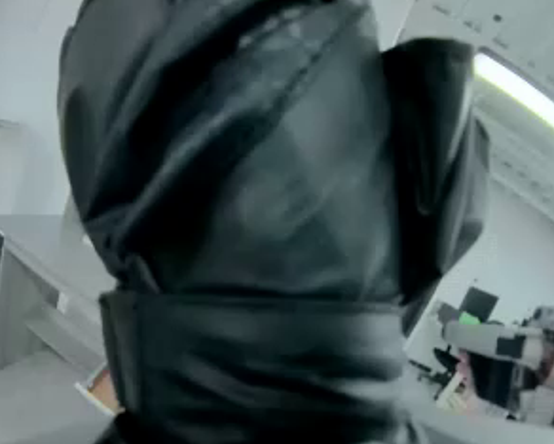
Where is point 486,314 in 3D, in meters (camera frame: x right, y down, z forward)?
(2.491, 1.013, 2.862)

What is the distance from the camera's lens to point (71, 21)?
130.8 cm

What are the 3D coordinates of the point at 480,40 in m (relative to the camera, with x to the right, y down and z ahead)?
(1.495, -1.376, 1.736)

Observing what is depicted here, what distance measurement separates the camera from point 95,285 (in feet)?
2.752

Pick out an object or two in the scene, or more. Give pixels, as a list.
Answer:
- umbrella (236,196)
- strap (255,350)

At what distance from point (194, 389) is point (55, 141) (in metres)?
1.759

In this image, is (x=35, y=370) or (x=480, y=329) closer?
(x=480, y=329)

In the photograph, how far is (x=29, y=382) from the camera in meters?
0.943

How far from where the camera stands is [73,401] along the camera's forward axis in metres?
1.003

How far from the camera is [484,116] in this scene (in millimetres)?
2526

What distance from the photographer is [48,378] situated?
1031 mm

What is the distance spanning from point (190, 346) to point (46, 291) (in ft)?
4.965

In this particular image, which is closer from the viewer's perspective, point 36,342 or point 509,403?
point 509,403

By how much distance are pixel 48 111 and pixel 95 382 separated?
148.6 cm

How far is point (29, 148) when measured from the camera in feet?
4.328

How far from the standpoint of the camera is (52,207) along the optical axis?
4.242ft

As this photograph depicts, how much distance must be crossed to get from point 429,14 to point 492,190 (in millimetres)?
2845

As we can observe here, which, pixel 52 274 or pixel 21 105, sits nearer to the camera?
pixel 52 274
